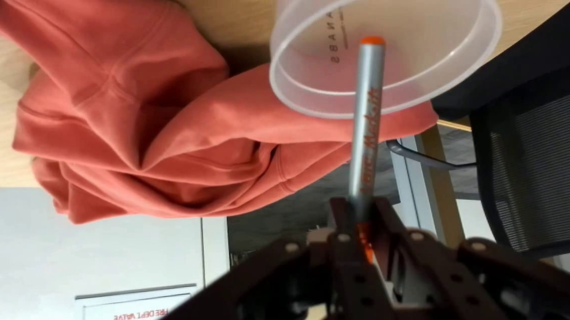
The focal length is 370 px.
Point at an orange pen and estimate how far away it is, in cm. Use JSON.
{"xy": [368, 115], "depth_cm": 14.9}
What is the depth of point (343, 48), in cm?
20.0
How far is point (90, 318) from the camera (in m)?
2.358
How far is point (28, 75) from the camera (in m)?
0.315
